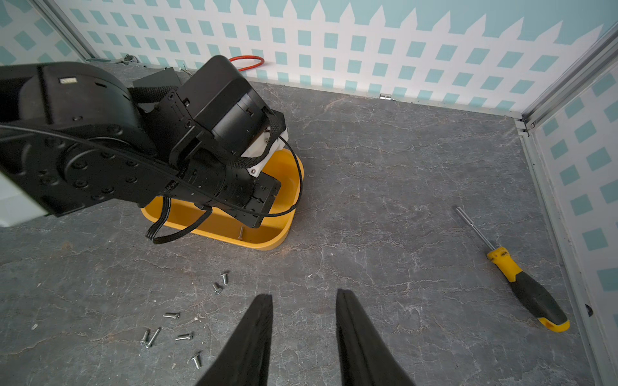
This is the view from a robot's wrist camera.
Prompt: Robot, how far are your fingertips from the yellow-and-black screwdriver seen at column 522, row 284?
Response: 15.2 inches

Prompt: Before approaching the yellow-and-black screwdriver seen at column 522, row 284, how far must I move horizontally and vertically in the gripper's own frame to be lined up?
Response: right: 12.2 inches, down: 6.6 inches

